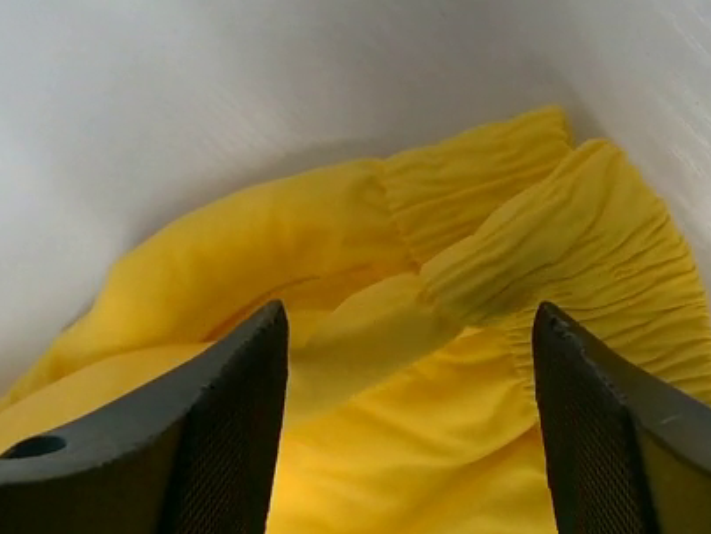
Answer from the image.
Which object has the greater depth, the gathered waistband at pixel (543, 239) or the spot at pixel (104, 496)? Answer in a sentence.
Of the two, the gathered waistband at pixel (543, 239) and the spot at pixel (104, 496), the farther is the gathered waistband at pixel (543, 239).

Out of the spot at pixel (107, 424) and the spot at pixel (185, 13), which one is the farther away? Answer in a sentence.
When the spot at pixel (107, 424) and the spot at pixel (185, 13) are compared by camera distance, the farther is the spot at pixel (185, 13).

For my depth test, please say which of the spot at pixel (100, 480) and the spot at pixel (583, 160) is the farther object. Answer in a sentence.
Of the pair the spot at pixel (100, 480) and the spot at pixel (583, 160), the one farther out is the spot at pixel (583, 160).

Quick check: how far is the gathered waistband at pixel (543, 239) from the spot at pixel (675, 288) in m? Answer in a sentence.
The distance separating the gathered waistband at pixel (543, 239) and the spot at pixel (675, 288) is roughly 0.038m.

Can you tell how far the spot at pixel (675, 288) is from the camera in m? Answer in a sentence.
The spot at pixel (675, 288) appears at a camera distance of 0.181m.

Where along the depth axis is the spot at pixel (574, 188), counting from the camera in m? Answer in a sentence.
By my estimate, the spot at pixel (574, 188) is 0.176m from the camera.

